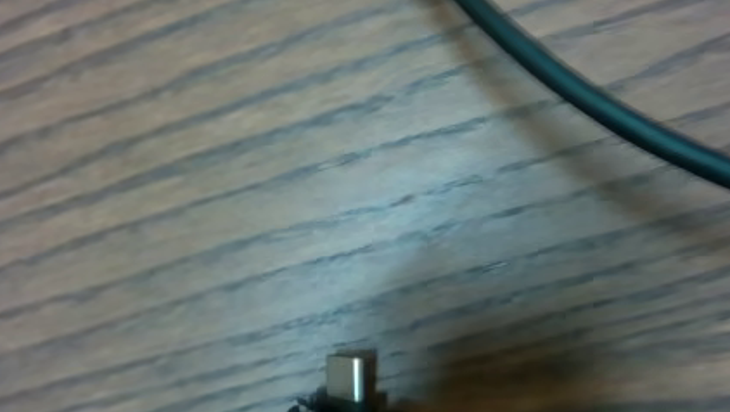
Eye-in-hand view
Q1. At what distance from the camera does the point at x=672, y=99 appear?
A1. 4.0 in

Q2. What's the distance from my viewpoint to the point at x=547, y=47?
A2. 4.2 in

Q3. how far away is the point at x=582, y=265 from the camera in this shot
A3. 3.8 in

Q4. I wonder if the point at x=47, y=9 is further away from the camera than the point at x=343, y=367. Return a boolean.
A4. true

